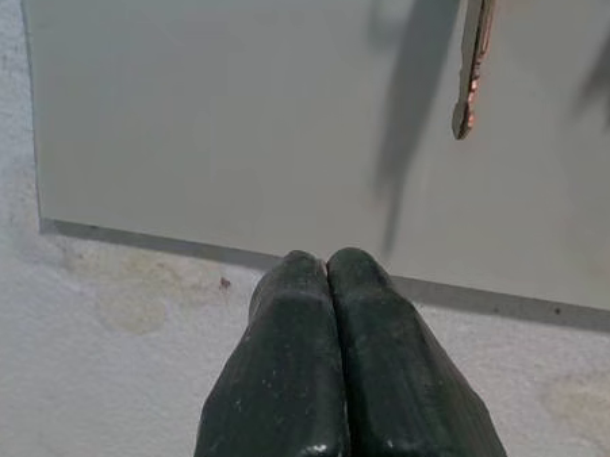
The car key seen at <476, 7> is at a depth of 17.5 cm.
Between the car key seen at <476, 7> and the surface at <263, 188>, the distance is 9.8 cm.
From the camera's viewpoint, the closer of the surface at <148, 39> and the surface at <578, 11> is the surface at <578, 11>.
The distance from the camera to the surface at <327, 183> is 21.2 cm.
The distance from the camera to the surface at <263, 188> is 21.8 cm.
